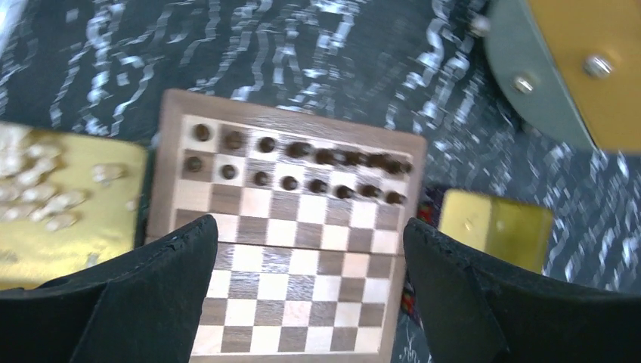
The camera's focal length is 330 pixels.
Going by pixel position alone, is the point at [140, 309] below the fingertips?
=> Yes
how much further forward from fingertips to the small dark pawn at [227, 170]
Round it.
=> 14 centimetres
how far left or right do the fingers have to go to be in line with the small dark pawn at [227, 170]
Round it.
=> Left: 8 centimetres
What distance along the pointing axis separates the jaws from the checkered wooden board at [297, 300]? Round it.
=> 5 centimetres
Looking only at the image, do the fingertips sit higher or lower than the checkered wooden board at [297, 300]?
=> Higher
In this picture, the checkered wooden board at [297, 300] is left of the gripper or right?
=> Left
